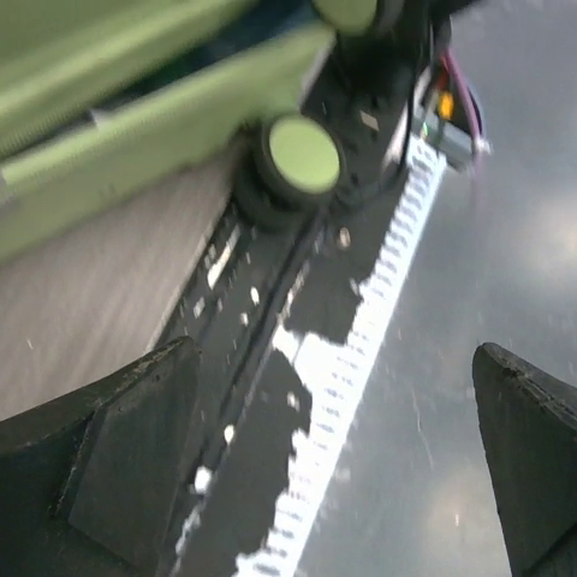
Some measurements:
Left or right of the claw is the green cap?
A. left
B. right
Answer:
A
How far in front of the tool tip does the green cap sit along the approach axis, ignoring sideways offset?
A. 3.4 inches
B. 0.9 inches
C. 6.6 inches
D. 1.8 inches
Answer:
C
